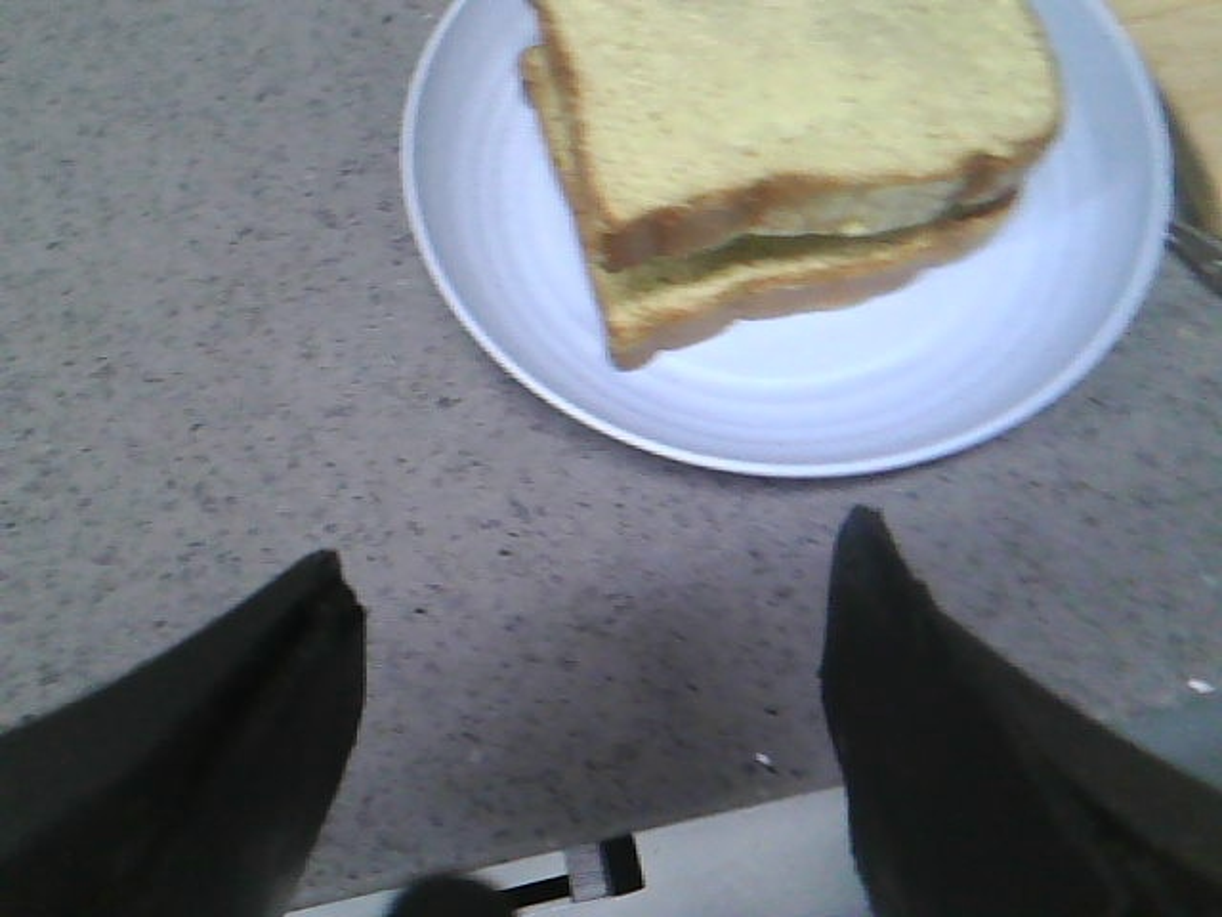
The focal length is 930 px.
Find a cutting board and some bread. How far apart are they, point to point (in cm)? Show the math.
Cutting board: pixel (1177, 33), depth ≈ 31.0 cm
Bread: pixel (728, 119), depth ≈ 24.6 cm
Difference across the image ≈ 16.3 cm
Depth difference = 31.0 - 24.6 = 6.4 cm
Straight-line distance = √(difference across the image² + depth difference²) = √(16.3² + 6.4²) = 17.5 cm
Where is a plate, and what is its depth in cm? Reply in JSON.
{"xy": [898, 381], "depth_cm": 27.4}
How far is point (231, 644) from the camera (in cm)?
8.5
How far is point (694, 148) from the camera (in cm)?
24.1
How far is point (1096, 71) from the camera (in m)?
0.290
